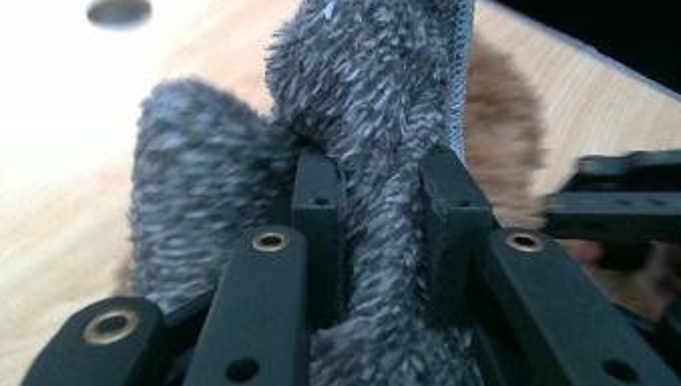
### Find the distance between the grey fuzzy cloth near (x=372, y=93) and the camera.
Roughly 3.9 inches

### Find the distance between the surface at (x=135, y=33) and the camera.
Roughly 13.2 inches

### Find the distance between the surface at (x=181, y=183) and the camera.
Roughly 4.1 inches

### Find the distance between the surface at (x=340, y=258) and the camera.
Roughly 3.4 inches

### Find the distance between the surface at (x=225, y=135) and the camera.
Roughly 4.1 inches

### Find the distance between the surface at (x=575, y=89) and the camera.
Roughly 13.7 inches

